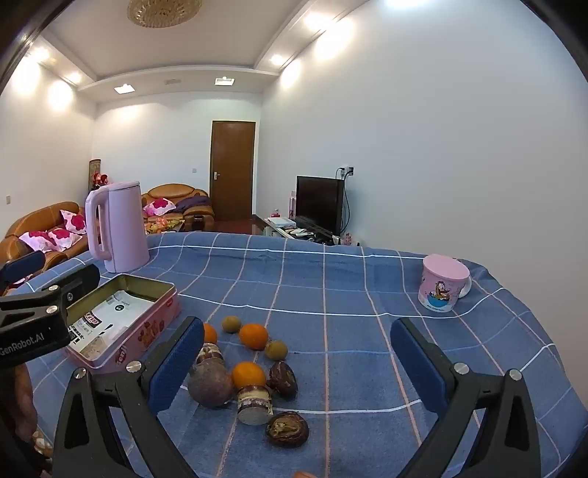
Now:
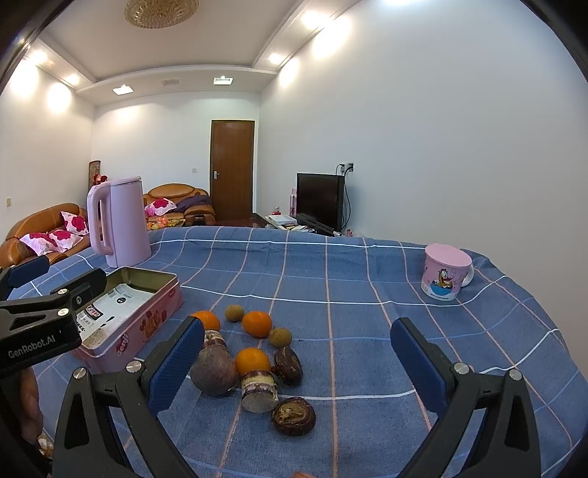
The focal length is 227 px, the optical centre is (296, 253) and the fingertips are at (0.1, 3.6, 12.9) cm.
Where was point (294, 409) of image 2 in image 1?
[287, 424]
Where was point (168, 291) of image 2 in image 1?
[166, 301]
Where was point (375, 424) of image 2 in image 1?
[366, 438]
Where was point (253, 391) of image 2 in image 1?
[249, 406]
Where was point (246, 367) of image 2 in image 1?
[242, 381]
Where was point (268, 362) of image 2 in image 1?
[263, 377]
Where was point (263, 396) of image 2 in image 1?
[258, 410]
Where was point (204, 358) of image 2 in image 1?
[201, 373]
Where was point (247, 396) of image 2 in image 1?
[243, 410]
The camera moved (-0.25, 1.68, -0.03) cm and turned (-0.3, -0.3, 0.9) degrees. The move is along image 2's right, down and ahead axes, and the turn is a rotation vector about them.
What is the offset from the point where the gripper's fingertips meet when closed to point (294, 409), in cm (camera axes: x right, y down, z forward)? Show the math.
Match in image 1: (287, 424)
Lens distortion: too large to triangulate
Estimated depth ~ 15.4 cm
Right of the camera ~ -0.2 cm
Down from the camera ~ 12.9 cm
From the fingertips = (right, down, depth) - fingertips = (-0.2, 12.9, 15.4) - (0.1, 3.6, 12.9) = (-0.3, 9.3, 2.5) cm
Between the fingers? no
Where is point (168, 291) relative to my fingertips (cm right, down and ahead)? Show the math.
Match in image 1: (166, 301)
Lens distortion: too large to triangulate
Estimated depth ~ 29.1 cm
Right of the camera ~ -18.8 cm
Down from the camera ~ 5.6 cm
From the fingertips = (right, down, depth) - fingertips = (-18.8, 5.6, 29.1) - (0.1, 3.6, 12.9) = (-18.9, 2.0, 16.2) cm
Between the fingers? no
